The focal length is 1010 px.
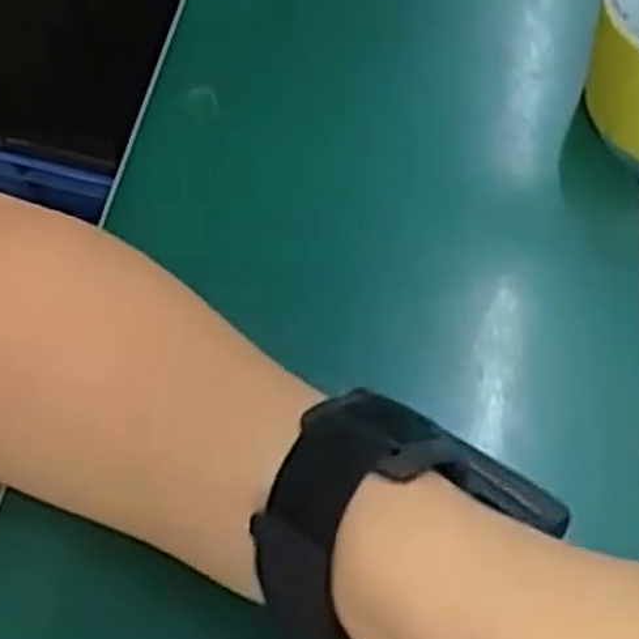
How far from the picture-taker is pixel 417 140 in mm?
909

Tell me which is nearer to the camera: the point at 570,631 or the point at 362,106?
the point at 570,631

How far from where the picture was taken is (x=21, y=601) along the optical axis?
1.205 feet

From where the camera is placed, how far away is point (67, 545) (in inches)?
14.39

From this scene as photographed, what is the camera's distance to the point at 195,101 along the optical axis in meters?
0.923

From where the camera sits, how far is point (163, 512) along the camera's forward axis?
0.318m

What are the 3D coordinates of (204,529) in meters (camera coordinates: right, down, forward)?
(-0.035, 0.063, 0.316)

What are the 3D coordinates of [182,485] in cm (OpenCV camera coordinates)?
(-4.2, 5.0, 31.6)

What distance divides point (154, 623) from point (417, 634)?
0.170 metres

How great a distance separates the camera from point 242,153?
93.2 cm

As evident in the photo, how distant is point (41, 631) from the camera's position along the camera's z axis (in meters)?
0.370

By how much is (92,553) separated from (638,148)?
25.7 cm

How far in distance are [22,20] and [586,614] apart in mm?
732

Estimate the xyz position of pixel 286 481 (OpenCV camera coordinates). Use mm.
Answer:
(-8, 38, 248)

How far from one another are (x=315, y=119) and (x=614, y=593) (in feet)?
2.409

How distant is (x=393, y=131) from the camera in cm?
90.9

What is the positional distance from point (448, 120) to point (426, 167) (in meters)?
0.055

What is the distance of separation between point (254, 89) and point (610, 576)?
73.9 centimetres

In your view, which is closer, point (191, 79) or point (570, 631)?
point (570, 631)

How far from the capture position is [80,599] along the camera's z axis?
1.214 ft
